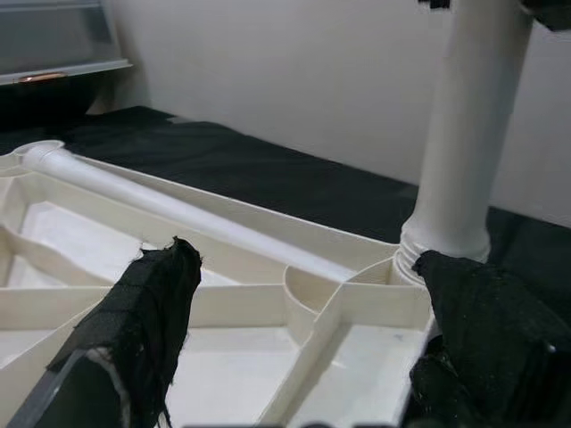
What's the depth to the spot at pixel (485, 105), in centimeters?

20.1 cm.

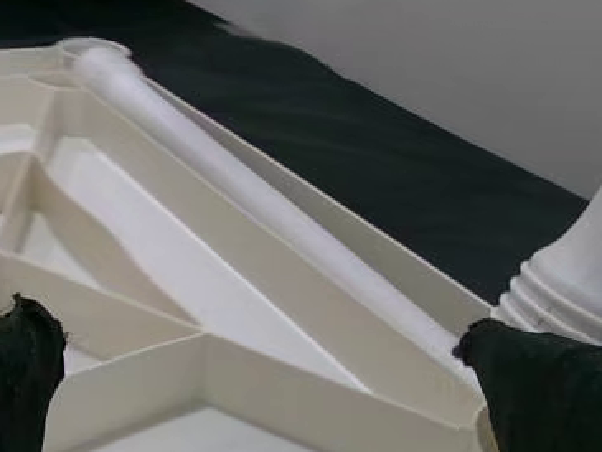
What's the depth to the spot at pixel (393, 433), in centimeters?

24.3 cm.

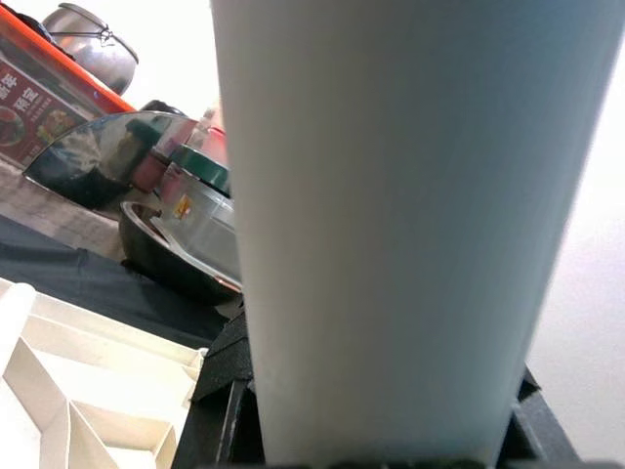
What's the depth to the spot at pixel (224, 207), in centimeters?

81.0 cm.

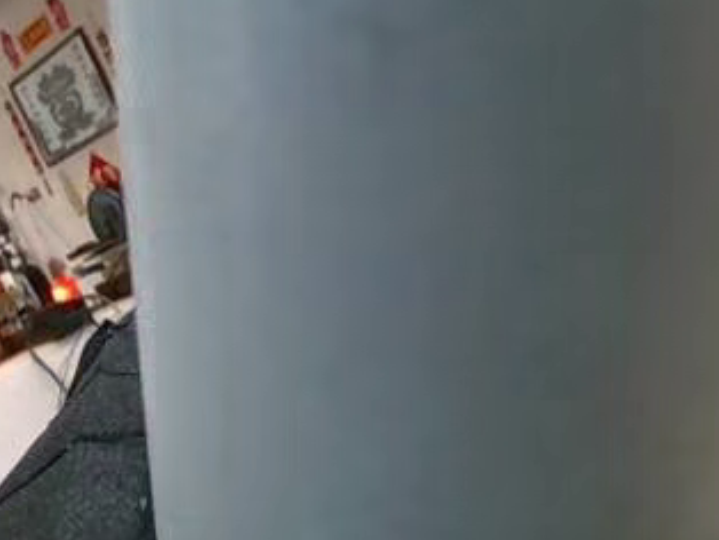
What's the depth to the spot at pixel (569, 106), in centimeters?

4.9 cm.

